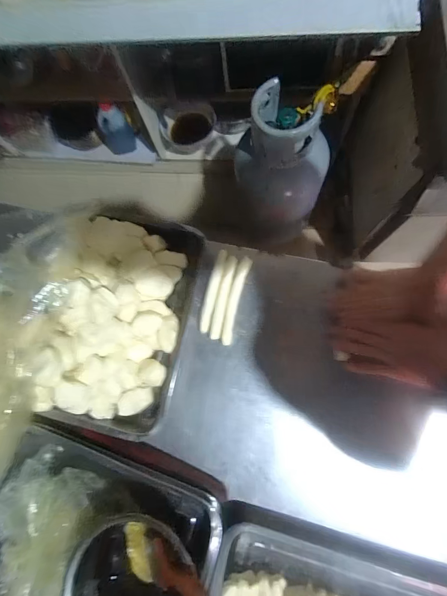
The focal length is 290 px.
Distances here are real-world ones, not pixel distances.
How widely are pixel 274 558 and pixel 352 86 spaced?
46.82 inches

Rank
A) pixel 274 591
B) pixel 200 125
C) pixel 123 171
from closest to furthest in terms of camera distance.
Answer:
pixel 274 591 < pixel 200 125 < pixel 123 171

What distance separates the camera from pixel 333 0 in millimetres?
691

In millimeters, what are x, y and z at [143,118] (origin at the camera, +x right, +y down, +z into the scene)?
(-325, -730, 1169)

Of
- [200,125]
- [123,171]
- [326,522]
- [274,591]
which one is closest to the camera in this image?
[274,591]

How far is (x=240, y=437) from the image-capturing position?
49.9 centimetres

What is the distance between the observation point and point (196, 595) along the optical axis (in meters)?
0.336

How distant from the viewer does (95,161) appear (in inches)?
56.05

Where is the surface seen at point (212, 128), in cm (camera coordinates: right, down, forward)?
(-5.1, -77.0, 130.5)

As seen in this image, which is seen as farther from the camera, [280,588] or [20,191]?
[20,191]

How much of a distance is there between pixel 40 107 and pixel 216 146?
744 millimetres

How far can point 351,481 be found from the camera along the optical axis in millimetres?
510

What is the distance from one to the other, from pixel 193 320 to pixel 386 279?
0.349 meters

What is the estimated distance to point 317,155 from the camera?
2.869 ft

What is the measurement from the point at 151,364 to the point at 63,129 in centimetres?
131.0

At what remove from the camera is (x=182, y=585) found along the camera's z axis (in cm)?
35.8

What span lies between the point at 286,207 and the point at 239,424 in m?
0.735

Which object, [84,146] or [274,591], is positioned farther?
[84,146]

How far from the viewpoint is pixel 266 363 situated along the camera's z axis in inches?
20.22

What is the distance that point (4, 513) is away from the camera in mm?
477

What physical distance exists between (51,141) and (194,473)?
153.9 cm

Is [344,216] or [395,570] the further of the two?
[344,216]

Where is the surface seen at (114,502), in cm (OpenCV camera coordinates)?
(-17.8, 33.3, 46.9)
